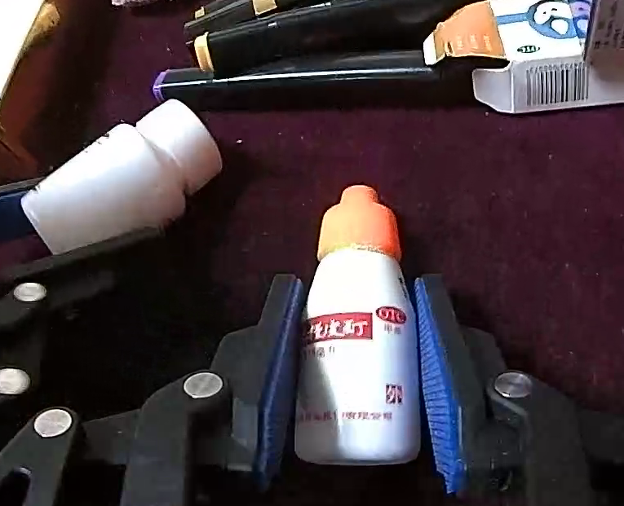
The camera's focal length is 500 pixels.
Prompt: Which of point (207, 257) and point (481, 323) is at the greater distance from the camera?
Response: The more distant is point (207, 257).

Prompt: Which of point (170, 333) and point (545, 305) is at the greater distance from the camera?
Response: The more distant is point (170, 333).

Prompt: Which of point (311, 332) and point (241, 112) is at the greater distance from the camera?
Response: The more distant is point (241, 112).

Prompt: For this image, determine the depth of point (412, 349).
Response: I'd say 10.6 centimeters.

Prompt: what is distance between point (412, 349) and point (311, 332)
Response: ~2.2 centimeters

